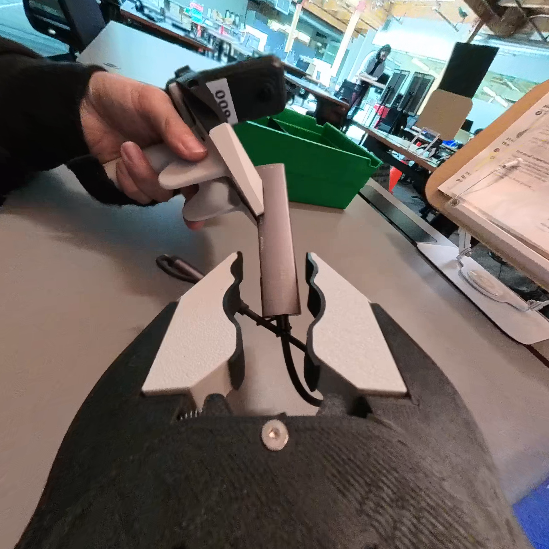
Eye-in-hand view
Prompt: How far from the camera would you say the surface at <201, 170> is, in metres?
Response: 0.152

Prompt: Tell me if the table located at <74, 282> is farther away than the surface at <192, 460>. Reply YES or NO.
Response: YES

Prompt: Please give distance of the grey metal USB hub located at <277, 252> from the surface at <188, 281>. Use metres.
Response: 0.096

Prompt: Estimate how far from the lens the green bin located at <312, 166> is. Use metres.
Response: 0.363

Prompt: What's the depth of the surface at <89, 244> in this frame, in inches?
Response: 8.1

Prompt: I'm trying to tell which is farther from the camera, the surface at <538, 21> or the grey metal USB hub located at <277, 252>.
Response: surface at <538, 21>

